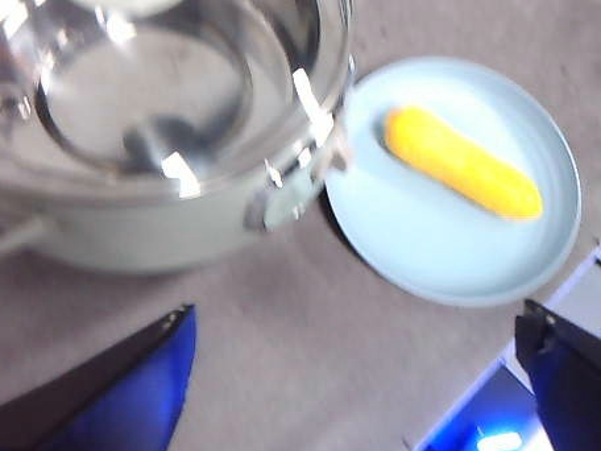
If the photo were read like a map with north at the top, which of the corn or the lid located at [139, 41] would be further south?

the corn

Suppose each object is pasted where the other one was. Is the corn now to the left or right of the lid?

left

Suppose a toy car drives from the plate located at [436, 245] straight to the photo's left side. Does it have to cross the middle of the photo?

yes

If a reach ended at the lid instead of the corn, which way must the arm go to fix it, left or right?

right

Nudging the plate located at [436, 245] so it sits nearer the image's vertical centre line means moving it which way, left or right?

left

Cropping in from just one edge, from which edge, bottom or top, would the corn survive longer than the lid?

top

